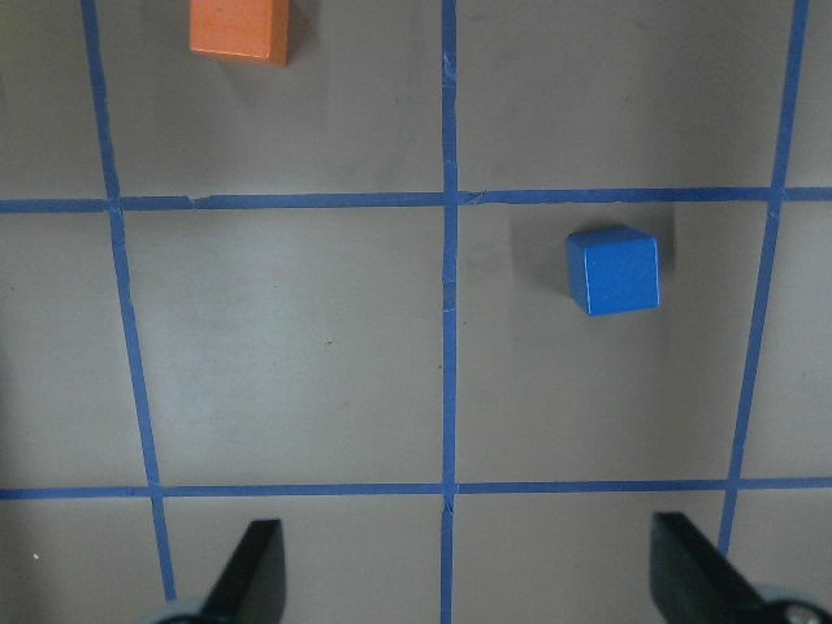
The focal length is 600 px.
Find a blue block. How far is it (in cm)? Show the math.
Position in the image: (614, 263)
Edge pixels: (570, 276), (658, 265)
Size in the image = √((658 − 570)² + (276 − 265)²) = 89 px
Physical size ≈ 6.0 cm
Distance = focal length × physical size ÷ size in the image = 600 × 6.0 ÷ 89 = 40.4 cm
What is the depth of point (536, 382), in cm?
48.1
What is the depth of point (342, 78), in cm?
41.9
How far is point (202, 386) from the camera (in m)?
0.481
